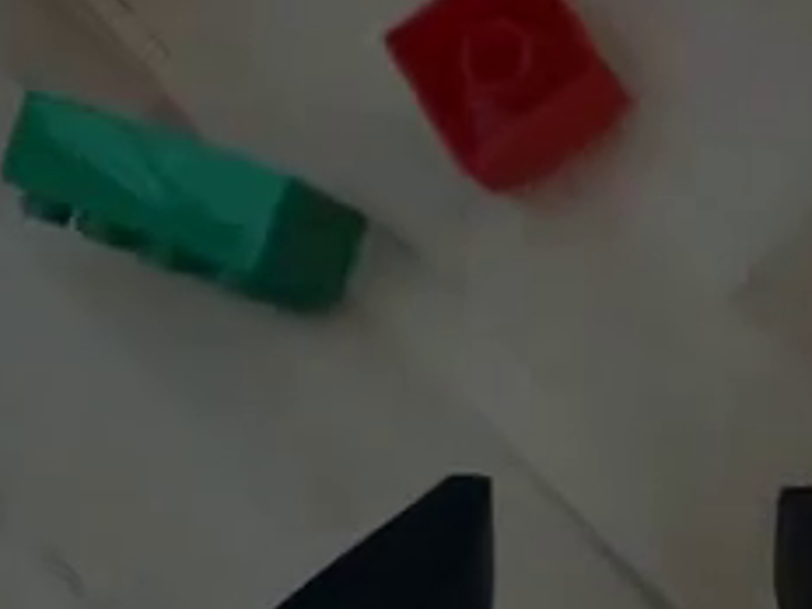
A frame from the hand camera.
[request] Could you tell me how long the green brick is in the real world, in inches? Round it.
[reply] The span of the green brick along its longest direction is 3 in.
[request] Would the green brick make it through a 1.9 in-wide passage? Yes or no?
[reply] Yes.
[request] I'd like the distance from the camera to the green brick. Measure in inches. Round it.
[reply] Measured from the camera, the green brick is 8 in away.
